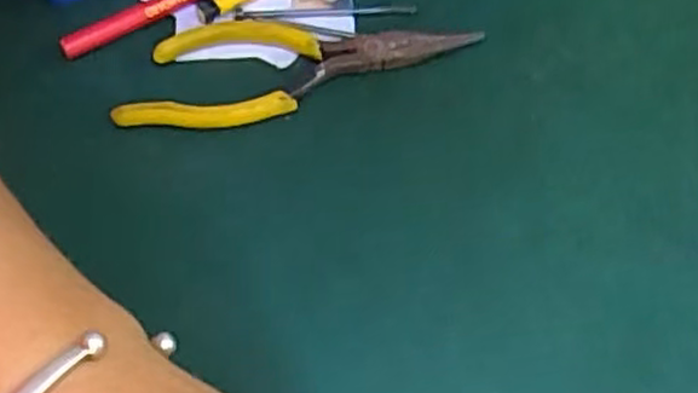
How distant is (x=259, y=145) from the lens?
1.092 ft

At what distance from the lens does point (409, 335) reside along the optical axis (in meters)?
0.299

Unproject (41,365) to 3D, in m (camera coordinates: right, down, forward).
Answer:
(-0.068, 0.038, 0.189)

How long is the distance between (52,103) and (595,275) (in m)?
0.216

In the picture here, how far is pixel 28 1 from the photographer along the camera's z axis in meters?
0.356

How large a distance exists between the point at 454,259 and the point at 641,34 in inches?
5.04

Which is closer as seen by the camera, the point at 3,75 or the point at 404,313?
the point at 404,313

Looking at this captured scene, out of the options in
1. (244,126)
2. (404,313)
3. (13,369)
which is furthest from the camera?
(244,126)

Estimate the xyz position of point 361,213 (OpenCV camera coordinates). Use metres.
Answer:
(0.004, 0.006, 0.321)

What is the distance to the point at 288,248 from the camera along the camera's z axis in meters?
0.313

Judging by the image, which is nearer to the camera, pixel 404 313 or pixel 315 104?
pixel 404 313

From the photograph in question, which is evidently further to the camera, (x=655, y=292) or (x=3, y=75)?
(x=3, y=75)

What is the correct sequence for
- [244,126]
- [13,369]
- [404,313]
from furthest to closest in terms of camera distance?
[244,126], [404,313], [13,369]

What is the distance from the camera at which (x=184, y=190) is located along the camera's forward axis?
1.061ft

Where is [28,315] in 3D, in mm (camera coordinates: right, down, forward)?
(-75, 28, 198)

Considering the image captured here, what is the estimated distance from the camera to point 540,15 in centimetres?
36.0

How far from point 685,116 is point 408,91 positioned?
10.4 cm

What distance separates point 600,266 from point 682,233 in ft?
0.107

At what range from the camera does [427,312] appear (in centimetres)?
30.2

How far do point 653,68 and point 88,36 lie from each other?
227 mm

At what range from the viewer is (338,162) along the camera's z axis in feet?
1.079

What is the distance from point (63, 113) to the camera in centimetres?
33.7

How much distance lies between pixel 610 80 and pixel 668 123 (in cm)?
2.8
